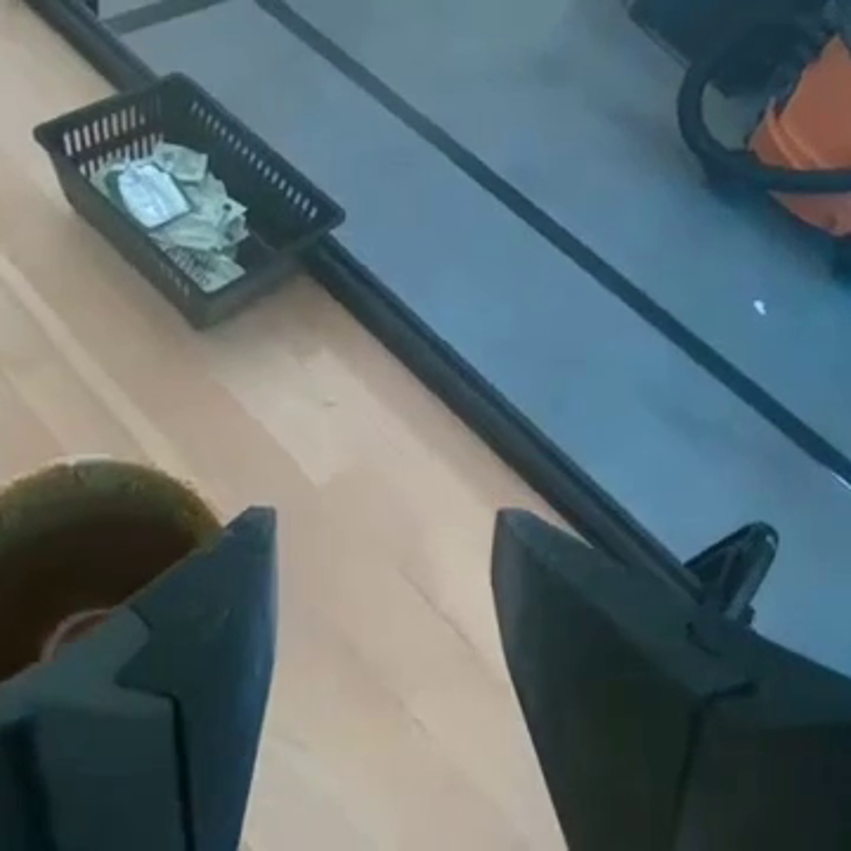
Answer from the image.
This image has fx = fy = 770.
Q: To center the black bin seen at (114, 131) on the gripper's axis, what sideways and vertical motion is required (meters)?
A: left 0.138 m, then up 0.056 m
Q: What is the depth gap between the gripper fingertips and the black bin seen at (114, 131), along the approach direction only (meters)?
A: 0.413 m
